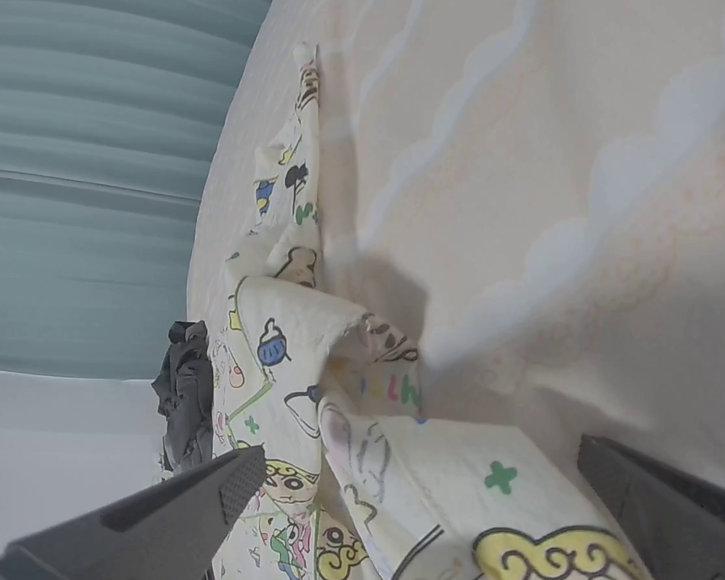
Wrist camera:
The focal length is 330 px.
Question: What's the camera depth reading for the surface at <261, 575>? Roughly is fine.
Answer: It's 0.30 meters away.

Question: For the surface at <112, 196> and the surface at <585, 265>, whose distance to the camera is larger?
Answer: The surface at <112, 196> sits farther back.

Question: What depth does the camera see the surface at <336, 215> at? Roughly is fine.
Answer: Depth: 0.18 meters.

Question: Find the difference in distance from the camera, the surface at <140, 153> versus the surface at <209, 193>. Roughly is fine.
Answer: Looks like 0.26 meters.

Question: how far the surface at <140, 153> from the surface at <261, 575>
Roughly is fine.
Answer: Around 1.61 meters, point to point.

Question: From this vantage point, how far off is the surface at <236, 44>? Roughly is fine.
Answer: The camera is 1.12 meters from the surface at <236, 44>.

